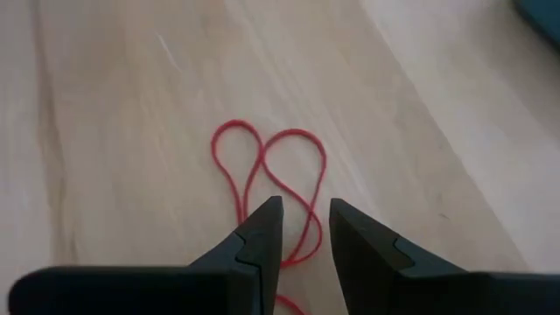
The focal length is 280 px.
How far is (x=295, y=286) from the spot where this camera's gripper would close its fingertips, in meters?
0.040

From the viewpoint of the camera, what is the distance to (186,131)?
14.8 cm

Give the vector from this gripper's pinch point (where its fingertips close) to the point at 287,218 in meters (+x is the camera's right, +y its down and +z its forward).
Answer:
(-0.008, 0.009, 0.023)

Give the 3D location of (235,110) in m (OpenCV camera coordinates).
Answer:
(-0.025, -0.026, 0.151)

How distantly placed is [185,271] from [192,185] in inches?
4.28

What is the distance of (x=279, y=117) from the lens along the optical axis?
149mm

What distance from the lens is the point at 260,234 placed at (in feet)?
0.238

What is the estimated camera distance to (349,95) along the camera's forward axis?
151mm

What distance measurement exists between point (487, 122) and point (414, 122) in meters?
0.037

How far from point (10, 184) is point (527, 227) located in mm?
250

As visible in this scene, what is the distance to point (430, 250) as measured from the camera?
12.5 centimetres

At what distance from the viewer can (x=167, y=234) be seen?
132 mm

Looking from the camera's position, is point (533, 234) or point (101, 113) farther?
point (101, 113)

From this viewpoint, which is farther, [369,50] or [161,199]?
[369,50]

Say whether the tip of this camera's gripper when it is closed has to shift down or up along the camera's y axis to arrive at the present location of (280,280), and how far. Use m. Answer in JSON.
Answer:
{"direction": "down", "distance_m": 0.035}

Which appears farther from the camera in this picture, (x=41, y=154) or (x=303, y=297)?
(x=41, y=154)

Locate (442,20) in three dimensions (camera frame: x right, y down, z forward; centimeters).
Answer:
(9.3, -8.1, 16.4)

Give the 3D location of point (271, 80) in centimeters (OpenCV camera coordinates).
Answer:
(-0.6, -4.3, 15.6)

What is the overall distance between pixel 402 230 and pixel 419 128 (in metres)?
0.053

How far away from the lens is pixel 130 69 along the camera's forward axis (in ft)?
0.533

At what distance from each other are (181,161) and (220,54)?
6.6 cm

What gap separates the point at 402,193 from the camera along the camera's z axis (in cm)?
13.3

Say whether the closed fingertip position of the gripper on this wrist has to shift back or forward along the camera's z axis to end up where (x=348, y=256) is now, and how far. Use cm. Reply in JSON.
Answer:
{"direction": "back", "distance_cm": 2.6}

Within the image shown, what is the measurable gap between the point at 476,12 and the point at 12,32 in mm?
280

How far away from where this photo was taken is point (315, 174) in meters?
0.138
